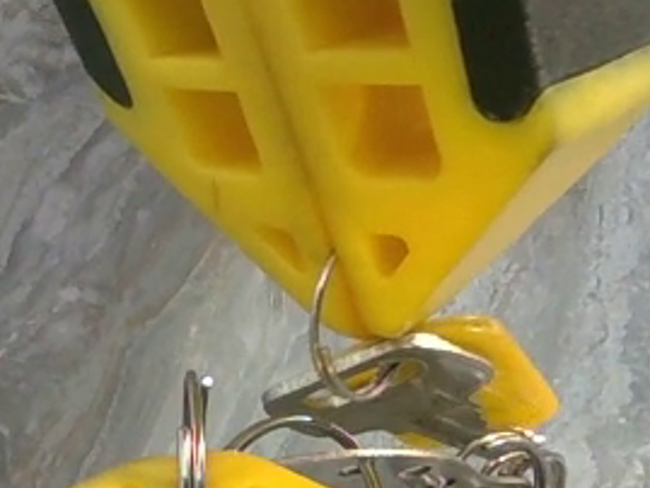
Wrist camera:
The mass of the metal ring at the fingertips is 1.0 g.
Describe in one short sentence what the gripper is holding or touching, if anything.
It is holding a thin metal ring with a key on it.

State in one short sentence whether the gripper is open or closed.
The gripper is closed.

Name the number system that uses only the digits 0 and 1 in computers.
The binary system

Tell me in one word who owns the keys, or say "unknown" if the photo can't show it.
Unknown

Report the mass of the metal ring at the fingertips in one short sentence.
The metal ring has a mass of 1.0 g.

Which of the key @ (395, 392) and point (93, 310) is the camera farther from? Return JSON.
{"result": "point (93, 310)"}

